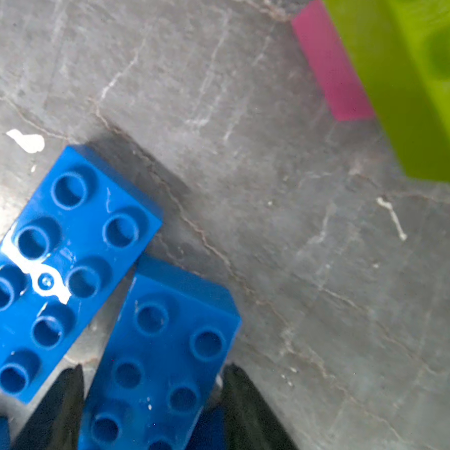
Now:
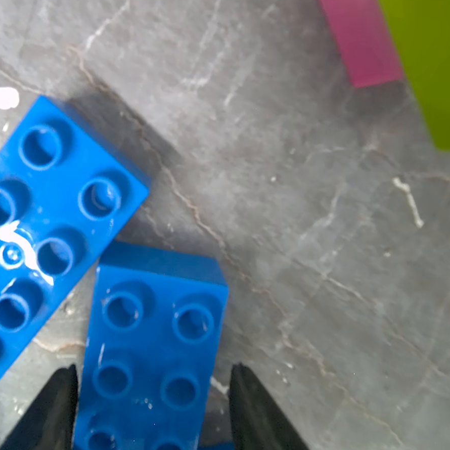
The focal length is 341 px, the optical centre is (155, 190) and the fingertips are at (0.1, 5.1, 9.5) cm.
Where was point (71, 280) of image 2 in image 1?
[98, 302]
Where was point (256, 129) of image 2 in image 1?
[252, 160]
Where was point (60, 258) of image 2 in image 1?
[88, 283]
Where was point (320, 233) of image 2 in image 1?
[314, 249]
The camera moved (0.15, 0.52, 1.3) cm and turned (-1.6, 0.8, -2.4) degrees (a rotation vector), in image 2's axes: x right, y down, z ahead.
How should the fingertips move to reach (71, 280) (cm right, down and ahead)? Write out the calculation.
Same point in image 1: (98, 302)
Lens distortion: small
With the camera's turn undone = (98, 302) rotated by (1.6, -0.8, 2.4) degrees = (89, 289)
Shift in x = 89 - 71 = 18 px
Pixels from centre = 89 - 155 = -66 px
Depth = (focal length * move right - pixels from centre * move ahead) / shift = (341 * 0.15 - (-66) * 1.3) / 18 = (51.15 - (-85.8)) / 18 = 136.95 / 18 = 7.6 cm
Right of the camera = (x - centre x) * depth / focal length = (71 - 155) * 7.6 / 341 = -1.9 cm
Down from the camera = (y - centre y) * depth / focal length = (280 - 190) * 7.6 / 341 = 2.0 cm
From the fingertips = (right, down, depth) - fingertips = (-1.9, 2.0, 7.6) - (0.1, 5.1, 9.5) = (-2.0, -3.1, -1.9) cm
Between the fingers? no
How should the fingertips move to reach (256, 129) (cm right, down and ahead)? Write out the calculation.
Same point in image 1: (252, 160)
Lens distortion: small
With the camera's turn undone = (252, 160) rotated by (1.6, -0.8, 2.4) degrees = (248, 155)
Shift in y = 155 - 129 = 26 px
Pixels from centre = 155 - 190 = -35 px
Depth = (focal length * move down - pixels from centre * move ahead) / shift = (341 * 0.52 - (-35) * 1.3) / 26 = (177.32 - (-45.5)) / 26 = 222.82 / 26 = 8.6 cm
Right of the camera = (x - centre x) * depth / focal length = (256 - 155) * 8.6 / 341 = 2.5 cm
Down from the camera = (y - centre y) * depth / focal length = (129 - 190) * 8.6 / 341 = -1.5 cm
From the fingertips = (right, down, depth) - fingertips = (2.5, -1.5, 8.6) - (0.1, 5.1, 9.5) = (2.4, -6.6, -0.9) cm
Between the fingers? no
